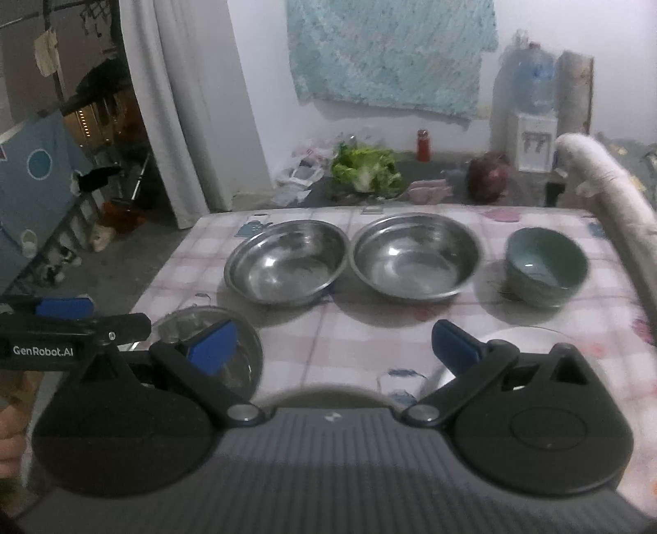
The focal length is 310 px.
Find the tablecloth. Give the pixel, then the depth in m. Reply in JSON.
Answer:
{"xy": [349, 341], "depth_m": 0.326}

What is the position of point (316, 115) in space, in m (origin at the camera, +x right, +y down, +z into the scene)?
(-0.118, -0.957, 2.024)

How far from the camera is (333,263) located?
0.405m

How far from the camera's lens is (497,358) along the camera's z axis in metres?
0.073

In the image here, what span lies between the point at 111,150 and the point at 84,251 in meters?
0.818

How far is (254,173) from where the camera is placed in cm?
177.9

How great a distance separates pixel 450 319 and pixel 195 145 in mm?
1586

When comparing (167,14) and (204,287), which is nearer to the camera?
(204,287)

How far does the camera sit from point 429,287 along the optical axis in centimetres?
36.9

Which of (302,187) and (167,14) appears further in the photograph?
(302,187)

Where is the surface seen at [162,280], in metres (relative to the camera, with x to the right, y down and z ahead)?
(-0.295, 0.051, 0.472)

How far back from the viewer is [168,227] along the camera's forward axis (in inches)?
66.78

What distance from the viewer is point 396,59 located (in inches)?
64.68

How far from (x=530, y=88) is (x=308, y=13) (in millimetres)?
1448

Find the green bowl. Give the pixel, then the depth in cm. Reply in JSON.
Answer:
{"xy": [544, 271], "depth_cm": 33.4}

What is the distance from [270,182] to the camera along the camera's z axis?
5.908 ft

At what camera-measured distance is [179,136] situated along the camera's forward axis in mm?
1369

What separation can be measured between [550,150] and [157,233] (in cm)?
248.3

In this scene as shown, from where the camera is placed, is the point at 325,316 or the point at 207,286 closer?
the point at 325,316
